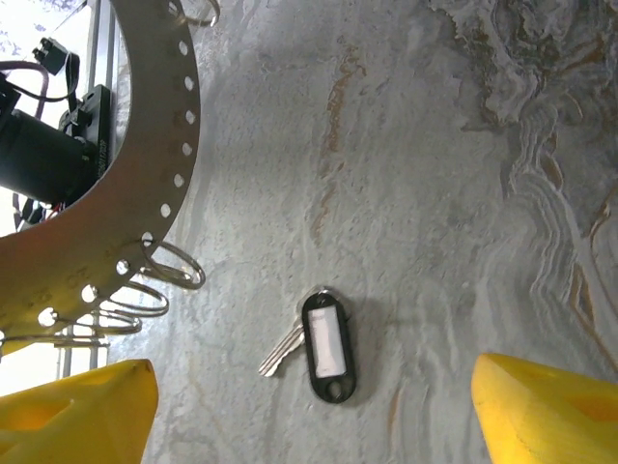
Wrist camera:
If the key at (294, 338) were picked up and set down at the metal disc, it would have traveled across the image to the left.
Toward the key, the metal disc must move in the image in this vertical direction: down.
